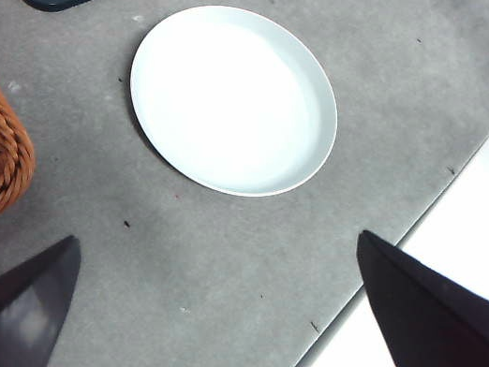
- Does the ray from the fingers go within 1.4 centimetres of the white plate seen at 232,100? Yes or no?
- no
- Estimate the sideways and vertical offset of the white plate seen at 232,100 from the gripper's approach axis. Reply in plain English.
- To center the white plate seen at 232,100 on the tool axis, the gripper moves 0.010 metres right and 0.026 metres down.
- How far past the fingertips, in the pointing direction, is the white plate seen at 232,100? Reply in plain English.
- Measured along the approach axis, the fingertips are short of the white plate seen at 232,100 by 0.263 metres.
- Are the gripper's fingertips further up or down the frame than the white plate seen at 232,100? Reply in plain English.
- The gripper's fingertips are further down in the frame.
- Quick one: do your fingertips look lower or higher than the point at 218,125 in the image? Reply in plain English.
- In the image, the fingertips appear lower than the point at 218,125.
